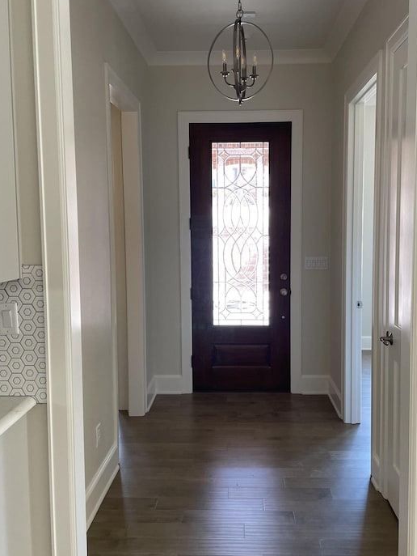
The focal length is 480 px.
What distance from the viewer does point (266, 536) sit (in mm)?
2308

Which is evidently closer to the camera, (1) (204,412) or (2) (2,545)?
(2) (2,545)

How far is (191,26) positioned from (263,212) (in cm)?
153

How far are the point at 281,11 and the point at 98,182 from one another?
174 cm

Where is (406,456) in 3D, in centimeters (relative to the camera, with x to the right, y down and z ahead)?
(73, 66, 176)

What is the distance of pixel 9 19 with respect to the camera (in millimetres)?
1664

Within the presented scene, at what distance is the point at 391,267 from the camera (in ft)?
8.18

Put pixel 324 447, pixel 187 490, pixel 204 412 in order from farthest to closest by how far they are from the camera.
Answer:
pixel 204 412, pixel 324 447, pixel 187 490

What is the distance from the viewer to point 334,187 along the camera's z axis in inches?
155

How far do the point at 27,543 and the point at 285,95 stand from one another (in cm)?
358

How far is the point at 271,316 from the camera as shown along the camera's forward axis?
13.8ft

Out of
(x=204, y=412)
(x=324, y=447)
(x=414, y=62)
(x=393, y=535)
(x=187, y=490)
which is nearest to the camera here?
(x=414, y=62)

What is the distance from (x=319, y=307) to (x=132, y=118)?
85.9 inches

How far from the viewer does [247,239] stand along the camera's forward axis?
4.14 meters

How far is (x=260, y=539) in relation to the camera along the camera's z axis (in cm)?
229

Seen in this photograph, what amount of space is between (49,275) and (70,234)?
17 centimetres

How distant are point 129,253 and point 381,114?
2.06 metres

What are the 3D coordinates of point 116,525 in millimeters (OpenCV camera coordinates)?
(-457, 1236, 2451)

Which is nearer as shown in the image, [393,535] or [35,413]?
[35,413]

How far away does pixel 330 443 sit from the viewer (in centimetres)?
327

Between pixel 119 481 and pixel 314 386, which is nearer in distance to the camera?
pixel 119 481

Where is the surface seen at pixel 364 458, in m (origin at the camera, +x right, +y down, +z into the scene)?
(1.00, 1.15, 3.06)

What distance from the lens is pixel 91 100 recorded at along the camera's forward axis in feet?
8.38
